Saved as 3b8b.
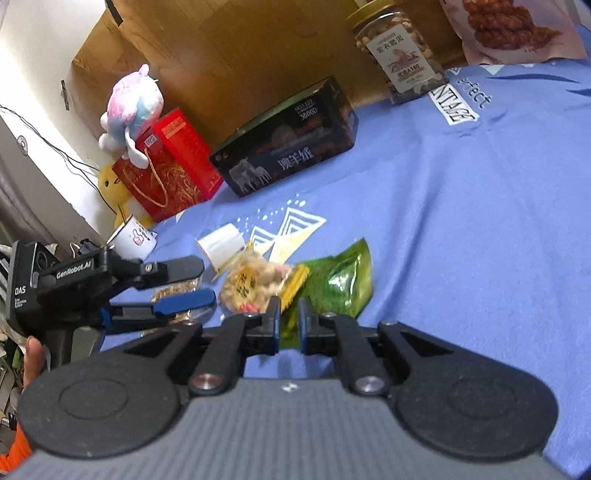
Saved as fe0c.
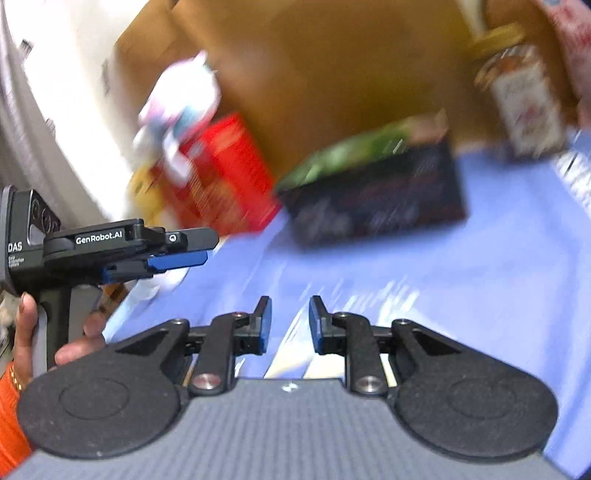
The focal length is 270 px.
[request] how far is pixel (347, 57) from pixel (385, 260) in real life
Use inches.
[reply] 11.4 in
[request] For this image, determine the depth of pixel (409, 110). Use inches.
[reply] 13.5 in
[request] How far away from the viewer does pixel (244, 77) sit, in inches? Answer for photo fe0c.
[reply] 16.0 in
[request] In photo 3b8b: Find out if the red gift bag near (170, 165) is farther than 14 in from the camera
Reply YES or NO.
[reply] YES
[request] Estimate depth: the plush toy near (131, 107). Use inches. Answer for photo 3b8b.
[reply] 16.1 in
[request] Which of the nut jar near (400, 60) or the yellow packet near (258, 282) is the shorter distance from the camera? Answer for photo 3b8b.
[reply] the yellow packet
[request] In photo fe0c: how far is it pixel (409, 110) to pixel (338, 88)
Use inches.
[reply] 4.3 in
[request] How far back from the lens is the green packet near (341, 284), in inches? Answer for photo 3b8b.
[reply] 6.0 in
